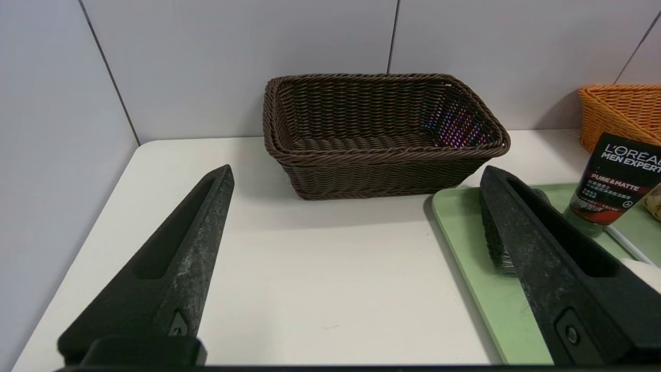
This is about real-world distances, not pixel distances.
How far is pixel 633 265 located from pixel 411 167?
9.99 inches

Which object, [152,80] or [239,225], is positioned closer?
[239,225]

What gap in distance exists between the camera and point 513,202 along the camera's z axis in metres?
0.10

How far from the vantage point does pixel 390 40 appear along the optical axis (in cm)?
47.8

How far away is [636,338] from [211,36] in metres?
0.50

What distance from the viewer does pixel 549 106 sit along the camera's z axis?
0.58m

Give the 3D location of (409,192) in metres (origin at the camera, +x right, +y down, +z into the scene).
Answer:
(0.113, 0.012, 0.456)

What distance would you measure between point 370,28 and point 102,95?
37.6cm

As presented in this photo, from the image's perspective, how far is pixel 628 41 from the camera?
518 mm

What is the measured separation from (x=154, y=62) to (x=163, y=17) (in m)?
0.07

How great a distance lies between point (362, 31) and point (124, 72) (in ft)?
1.11

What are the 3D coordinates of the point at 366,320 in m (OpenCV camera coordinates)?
(0.039, 0.134, 0.327)

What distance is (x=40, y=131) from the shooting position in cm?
33.5

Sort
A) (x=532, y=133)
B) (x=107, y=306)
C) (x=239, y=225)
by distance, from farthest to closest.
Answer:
(x=532, y=133) > (x=239, y=225) > (x=107, y=306)

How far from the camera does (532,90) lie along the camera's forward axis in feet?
1.83

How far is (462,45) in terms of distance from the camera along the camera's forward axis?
0.49 metres

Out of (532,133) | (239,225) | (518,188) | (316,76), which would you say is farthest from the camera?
(532,133)

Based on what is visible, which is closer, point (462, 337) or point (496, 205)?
point (496, 205)

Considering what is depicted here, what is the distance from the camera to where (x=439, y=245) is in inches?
15.66

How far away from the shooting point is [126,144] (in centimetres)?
50.6

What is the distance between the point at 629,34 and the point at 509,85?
0.601 ft

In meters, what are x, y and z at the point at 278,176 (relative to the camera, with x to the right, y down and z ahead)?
(-0.071, -0.010, 0.483)

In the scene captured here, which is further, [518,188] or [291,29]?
[291,29]
